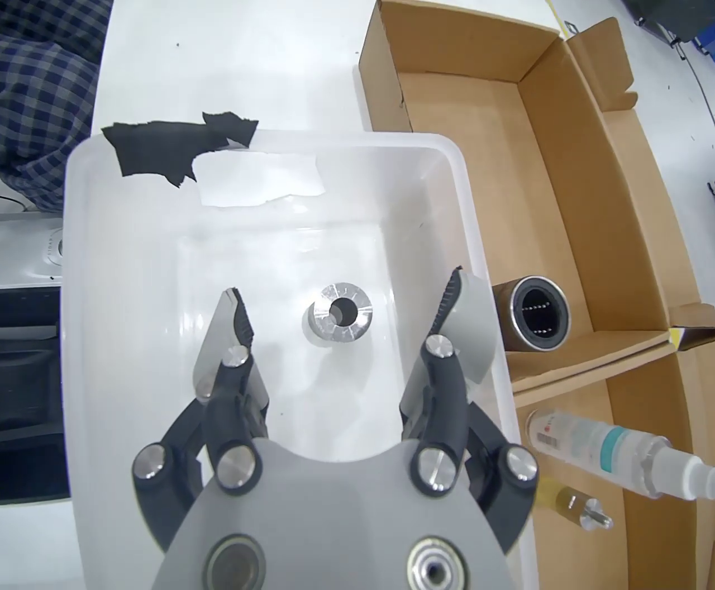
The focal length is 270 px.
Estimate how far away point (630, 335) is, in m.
0.214
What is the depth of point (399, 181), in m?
0.179
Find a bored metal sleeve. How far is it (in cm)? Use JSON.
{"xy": [532, 308], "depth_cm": 18.5}
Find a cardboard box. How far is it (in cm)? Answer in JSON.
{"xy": [505, 89], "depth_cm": 29.8}
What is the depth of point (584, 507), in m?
0.178
